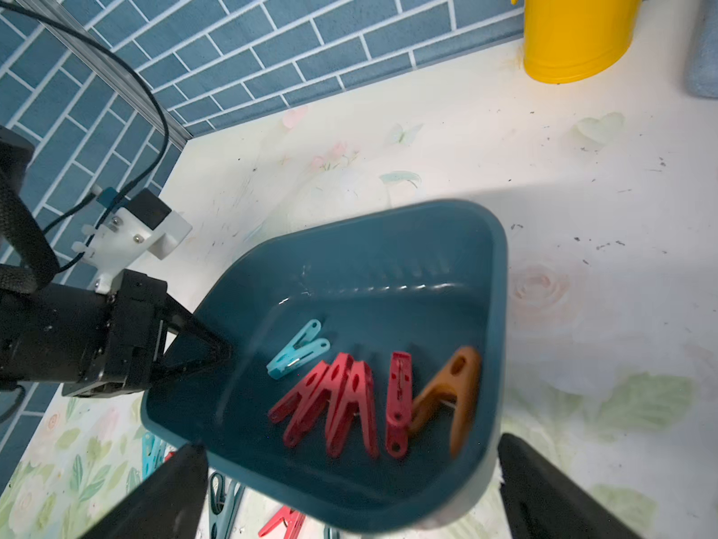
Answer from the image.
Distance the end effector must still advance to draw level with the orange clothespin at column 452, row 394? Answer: Something like 6.6 cm.
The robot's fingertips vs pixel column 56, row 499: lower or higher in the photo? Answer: The robot's fingertips are higher in the photo.
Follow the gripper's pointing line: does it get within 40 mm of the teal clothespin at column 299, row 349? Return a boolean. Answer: False
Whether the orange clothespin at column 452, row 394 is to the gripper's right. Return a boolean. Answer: True
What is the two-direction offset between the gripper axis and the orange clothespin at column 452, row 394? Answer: Move 6.1 cm right and 4.5 cm down.
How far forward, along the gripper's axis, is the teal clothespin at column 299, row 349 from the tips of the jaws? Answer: 14.6 cm more.
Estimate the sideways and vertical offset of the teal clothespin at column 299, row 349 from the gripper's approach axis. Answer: The gripper should go 4.0 cm left and 8.0 cm down.
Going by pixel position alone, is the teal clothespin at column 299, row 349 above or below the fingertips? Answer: The teal clothespin at column 299, row 349 appears above the fingertips in the picture.
